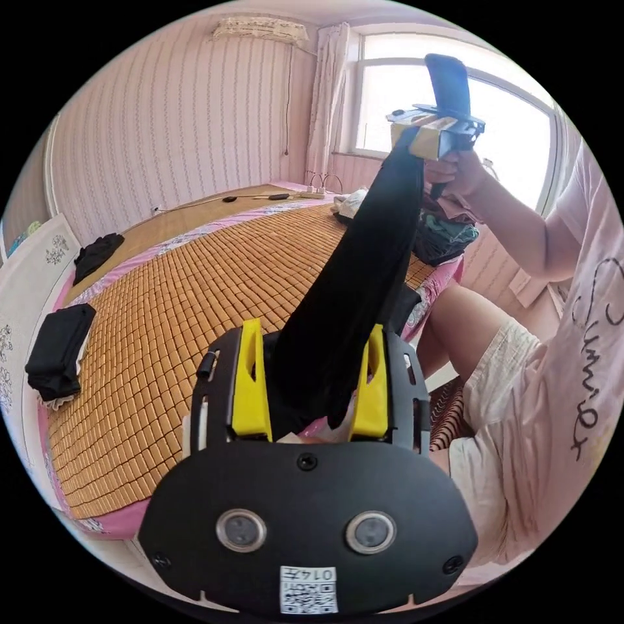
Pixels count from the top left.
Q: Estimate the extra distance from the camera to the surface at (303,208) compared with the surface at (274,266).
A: Approx. 47.9 cm
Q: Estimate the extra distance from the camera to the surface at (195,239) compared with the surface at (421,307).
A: Approx. 21.9 cm
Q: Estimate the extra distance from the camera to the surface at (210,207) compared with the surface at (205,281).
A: Approx. 64.3 cm
